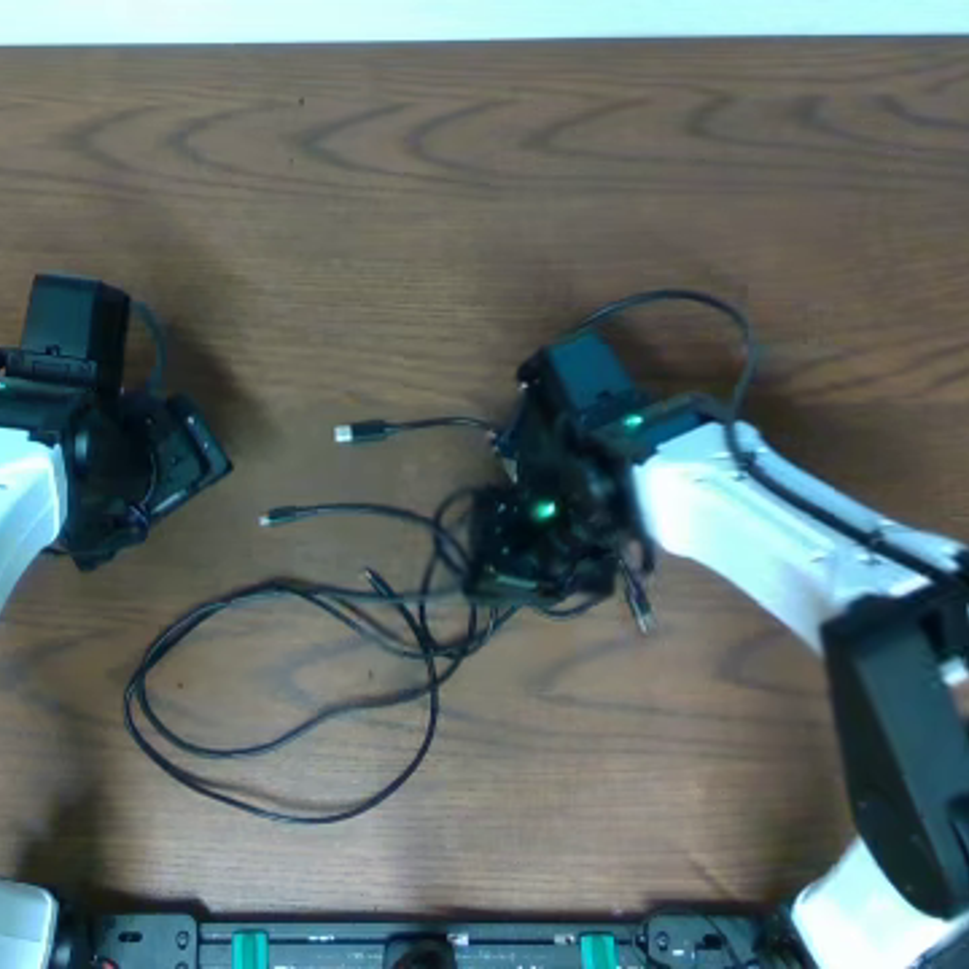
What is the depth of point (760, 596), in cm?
57.7
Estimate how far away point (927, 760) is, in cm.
45.8
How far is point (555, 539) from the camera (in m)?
0.778
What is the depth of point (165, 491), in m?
0.779
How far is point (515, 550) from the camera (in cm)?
80.5
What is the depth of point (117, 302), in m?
0.706
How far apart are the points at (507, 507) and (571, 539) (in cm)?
6.2
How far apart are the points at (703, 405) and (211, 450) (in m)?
0.309
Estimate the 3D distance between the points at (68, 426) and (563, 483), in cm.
33.1
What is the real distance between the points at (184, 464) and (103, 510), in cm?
6.3
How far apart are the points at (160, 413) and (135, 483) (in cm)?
5.9
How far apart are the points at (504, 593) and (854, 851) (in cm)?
29.0
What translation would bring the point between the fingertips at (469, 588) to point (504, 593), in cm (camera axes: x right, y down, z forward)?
1.4, -0.3, -8.0
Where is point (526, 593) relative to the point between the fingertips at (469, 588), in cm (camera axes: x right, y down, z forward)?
2.7, -0.3, -8.3
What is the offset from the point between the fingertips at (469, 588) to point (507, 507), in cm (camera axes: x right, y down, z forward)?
1.5, -6.1, -8.4
